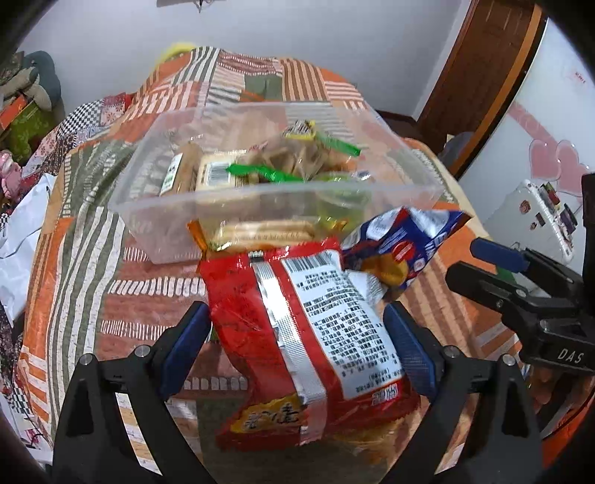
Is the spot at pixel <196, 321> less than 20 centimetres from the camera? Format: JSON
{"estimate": true}

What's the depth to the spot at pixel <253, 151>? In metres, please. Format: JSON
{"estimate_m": 0.183}

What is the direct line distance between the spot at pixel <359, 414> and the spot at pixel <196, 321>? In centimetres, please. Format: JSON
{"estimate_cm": 8.0}

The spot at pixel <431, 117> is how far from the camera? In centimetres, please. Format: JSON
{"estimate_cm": 167.2}

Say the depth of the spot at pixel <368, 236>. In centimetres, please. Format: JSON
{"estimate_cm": 15.5}

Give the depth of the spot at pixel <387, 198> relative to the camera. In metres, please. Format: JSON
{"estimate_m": 0.161}

